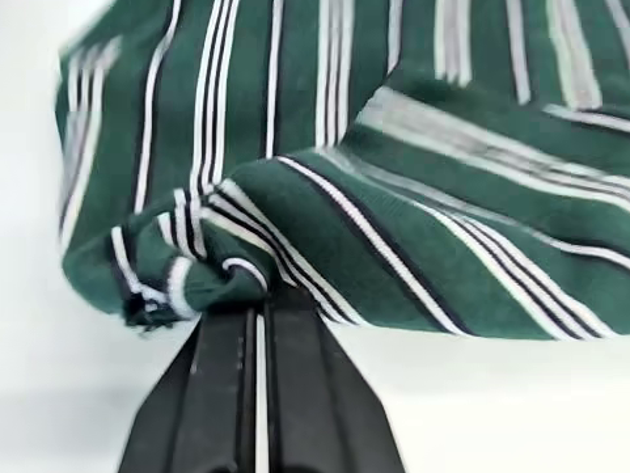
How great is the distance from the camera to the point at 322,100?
0.157 meters

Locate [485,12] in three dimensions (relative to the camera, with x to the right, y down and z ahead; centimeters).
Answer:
(6.8, -9.1, 17.1)

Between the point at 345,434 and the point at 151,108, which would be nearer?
the point at 345,434

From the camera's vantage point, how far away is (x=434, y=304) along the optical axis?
0.111 m

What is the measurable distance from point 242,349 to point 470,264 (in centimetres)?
7.6

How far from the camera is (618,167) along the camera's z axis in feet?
0.490

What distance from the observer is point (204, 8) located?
173 mm

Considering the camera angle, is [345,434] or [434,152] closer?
[345,434]

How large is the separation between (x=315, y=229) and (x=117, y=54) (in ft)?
0.405

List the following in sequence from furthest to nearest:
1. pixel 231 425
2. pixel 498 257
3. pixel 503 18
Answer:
pixel 503 18, pixel 498 257, pixel 231 425

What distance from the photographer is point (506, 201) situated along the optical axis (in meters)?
0.142

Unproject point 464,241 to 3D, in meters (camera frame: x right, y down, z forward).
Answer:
(0.042, 0.002, 0.119)

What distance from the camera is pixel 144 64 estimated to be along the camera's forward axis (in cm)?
15.8

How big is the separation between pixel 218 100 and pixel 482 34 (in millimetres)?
108

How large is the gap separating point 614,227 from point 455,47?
8.6 centimetres

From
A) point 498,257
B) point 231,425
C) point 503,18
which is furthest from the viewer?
point 503,18

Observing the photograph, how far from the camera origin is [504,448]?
0.133 metres

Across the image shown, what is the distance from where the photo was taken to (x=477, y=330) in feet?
0.383

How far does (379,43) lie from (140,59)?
3.81 inches

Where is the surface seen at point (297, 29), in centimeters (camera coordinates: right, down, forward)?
(-0.7, -8.6, 16.7)

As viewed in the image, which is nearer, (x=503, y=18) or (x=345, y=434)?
(x=345, y=434)

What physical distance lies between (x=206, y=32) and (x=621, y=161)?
0.165 m

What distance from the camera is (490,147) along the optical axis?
0.150 meters
